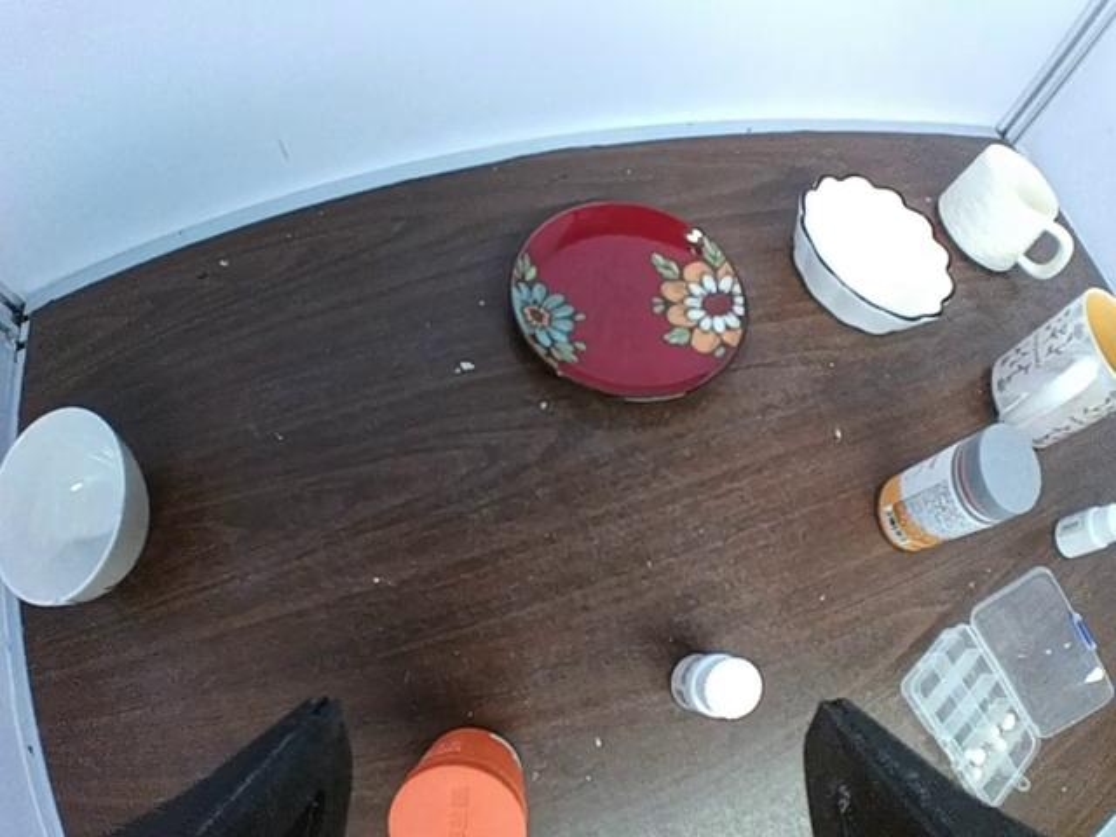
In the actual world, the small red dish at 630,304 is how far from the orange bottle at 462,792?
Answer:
30.5 cm
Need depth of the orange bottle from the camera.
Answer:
18.6 cm
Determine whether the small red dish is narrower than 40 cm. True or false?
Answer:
true
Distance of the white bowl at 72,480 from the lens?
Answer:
27.2 cm
